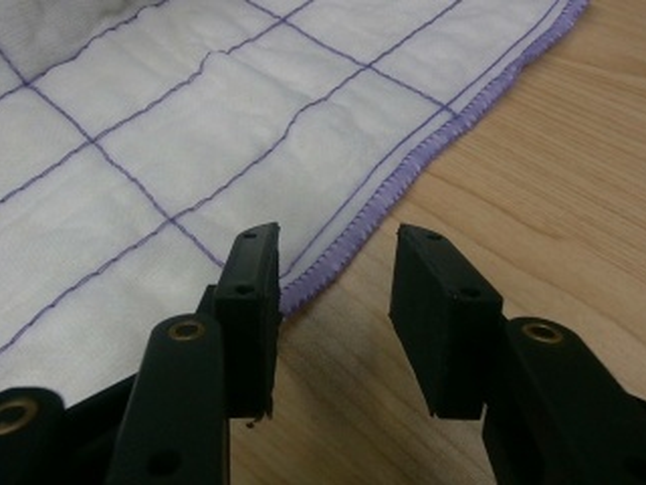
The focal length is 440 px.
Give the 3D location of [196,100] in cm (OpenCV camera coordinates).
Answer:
(-4.6, -5.2, 15.6)

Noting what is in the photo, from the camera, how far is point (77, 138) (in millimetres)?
146

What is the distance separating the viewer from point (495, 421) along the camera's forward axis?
7.2cm

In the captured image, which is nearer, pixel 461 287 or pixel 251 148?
pixel 461 287

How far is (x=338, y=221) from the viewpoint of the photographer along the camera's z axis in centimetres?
13.3

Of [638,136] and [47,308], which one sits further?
[638,136]

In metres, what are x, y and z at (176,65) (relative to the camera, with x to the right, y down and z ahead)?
(-0.057, -0.068, 0.165)

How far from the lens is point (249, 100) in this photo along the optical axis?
6.18 inches

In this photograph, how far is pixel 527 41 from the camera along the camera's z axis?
180 millimetres

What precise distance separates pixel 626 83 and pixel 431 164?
0.292 ft

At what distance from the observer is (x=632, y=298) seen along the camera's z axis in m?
0.128

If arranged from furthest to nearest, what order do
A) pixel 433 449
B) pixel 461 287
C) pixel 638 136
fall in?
pixel 638 136
pixel 433 449
pixel 461 287

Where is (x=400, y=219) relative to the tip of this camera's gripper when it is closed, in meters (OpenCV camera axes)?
(0.022, -0.014, 0.024)

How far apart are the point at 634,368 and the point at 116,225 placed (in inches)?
5.83

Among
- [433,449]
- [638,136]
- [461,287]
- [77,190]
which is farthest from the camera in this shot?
[638,136]

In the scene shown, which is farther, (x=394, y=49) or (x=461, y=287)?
(x=394, y=49)

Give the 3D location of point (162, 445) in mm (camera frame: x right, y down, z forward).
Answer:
(-18, 23, 48)

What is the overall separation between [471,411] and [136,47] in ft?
0.570

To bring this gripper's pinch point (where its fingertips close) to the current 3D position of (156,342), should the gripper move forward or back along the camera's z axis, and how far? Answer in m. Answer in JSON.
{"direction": "back", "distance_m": 0.048}

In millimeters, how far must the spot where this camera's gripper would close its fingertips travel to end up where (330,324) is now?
16

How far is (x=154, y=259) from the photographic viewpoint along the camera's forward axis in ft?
0.408

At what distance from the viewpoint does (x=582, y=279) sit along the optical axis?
130 millimetres

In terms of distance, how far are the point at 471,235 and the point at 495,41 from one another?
0.310ft

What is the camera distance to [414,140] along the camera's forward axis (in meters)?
0.151

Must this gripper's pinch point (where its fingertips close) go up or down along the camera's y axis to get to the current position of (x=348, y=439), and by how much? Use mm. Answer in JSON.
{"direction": "down", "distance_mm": 40}

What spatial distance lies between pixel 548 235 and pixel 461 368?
8.0cm
